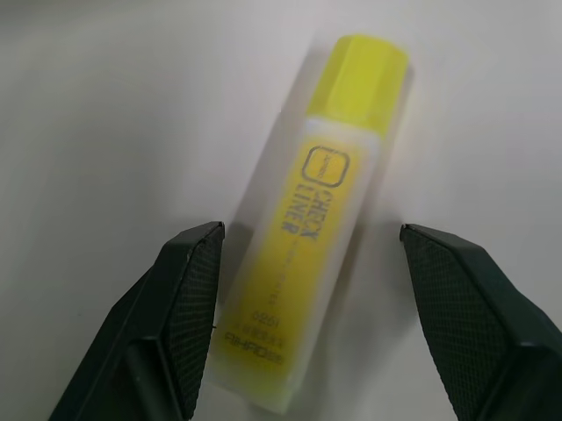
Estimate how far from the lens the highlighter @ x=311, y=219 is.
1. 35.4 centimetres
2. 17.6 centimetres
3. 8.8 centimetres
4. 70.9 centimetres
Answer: 3
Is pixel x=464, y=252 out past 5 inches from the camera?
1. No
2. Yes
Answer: 1
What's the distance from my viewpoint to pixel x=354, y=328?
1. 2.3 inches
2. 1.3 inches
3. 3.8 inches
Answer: 3
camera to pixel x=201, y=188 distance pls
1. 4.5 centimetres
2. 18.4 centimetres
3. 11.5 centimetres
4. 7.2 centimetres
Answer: 3
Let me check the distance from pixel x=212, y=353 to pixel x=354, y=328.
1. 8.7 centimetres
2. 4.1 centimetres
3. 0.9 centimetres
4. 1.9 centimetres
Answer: 2
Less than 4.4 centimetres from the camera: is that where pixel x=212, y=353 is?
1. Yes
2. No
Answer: 2
